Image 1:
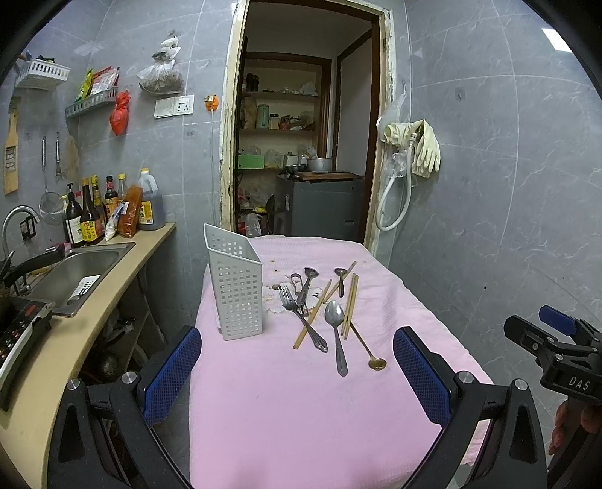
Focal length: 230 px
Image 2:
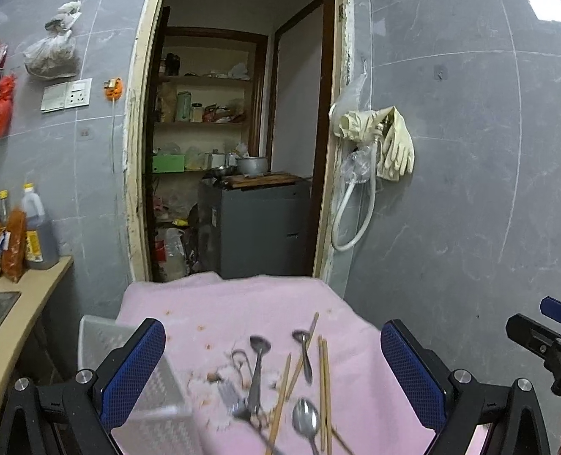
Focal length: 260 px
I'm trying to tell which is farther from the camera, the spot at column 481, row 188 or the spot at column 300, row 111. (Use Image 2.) spot at column 300, row 111
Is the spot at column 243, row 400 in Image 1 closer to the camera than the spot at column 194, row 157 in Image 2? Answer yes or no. yes
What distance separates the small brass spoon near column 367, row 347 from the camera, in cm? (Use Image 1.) 36.0
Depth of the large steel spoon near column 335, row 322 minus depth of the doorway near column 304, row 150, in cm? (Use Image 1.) -165.3
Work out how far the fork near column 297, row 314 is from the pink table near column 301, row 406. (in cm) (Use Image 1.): 19.3
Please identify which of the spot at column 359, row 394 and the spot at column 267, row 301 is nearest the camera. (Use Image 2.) spot at column 359, row 394
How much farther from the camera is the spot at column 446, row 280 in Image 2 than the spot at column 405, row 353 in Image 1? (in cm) 55.8
